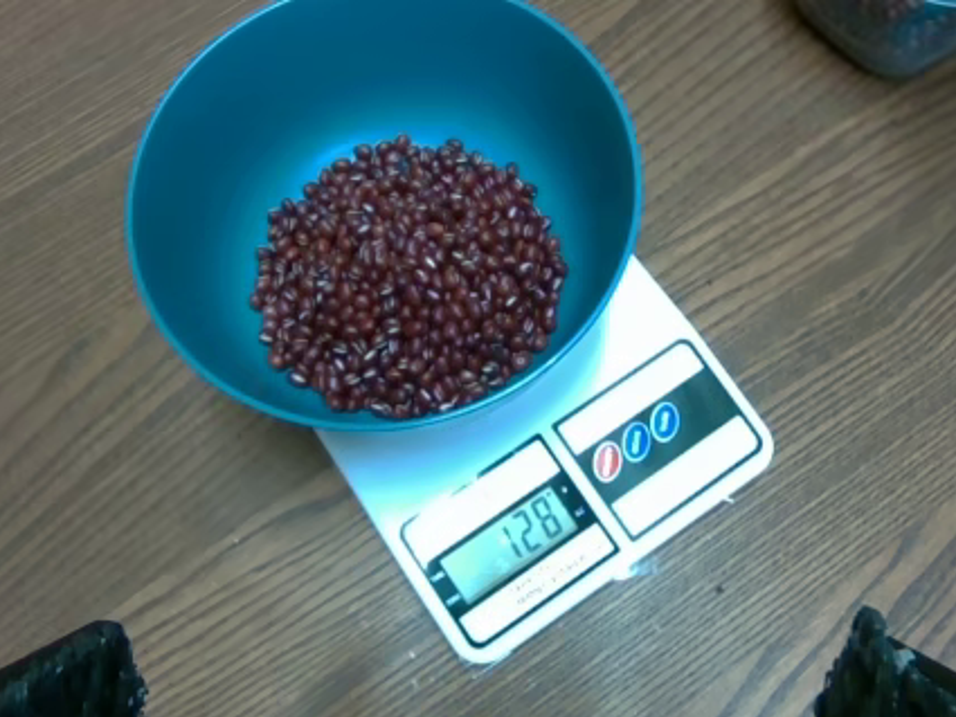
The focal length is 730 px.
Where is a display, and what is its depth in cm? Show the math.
Position in the image: (534, 527)
Opposite edges: (452, 583), (566, 506)
Size in the image = √((566 - 452)² + (583 - 506)²) = 138 px
Real size ≈ 5.4 cm
Depth = focal length × real size / size in the image = 730 × 5.4 / 138 = 28.6 cm
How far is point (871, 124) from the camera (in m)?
0.36
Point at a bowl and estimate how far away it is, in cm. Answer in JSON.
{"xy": [336, 75], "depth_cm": 28.7}
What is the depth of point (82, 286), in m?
0.34
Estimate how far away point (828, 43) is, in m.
0.37
